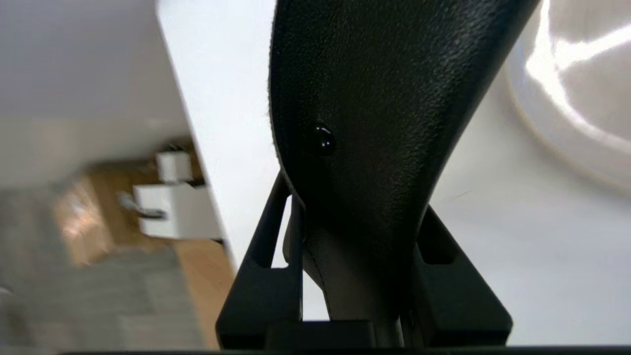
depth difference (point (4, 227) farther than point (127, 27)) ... 238.5 cm.
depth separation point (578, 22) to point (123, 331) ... 180.7 cm.
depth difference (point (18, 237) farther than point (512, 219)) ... 245.2 cm.
